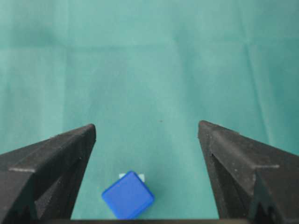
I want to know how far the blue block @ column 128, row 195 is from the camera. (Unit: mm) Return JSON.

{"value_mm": 276}

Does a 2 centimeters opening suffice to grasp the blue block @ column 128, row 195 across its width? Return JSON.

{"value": false}

